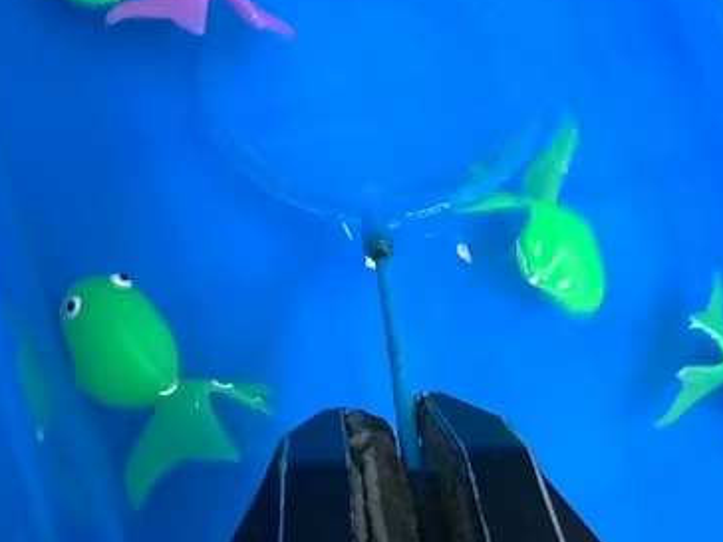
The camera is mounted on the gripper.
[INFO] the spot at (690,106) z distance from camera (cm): 19.3
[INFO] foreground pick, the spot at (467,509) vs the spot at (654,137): spot at (467,509)
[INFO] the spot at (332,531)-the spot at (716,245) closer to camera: spot at (332,531)
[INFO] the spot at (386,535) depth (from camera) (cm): 6.8
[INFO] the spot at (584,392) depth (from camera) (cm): 16.5
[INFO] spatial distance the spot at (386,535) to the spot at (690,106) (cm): 16.0
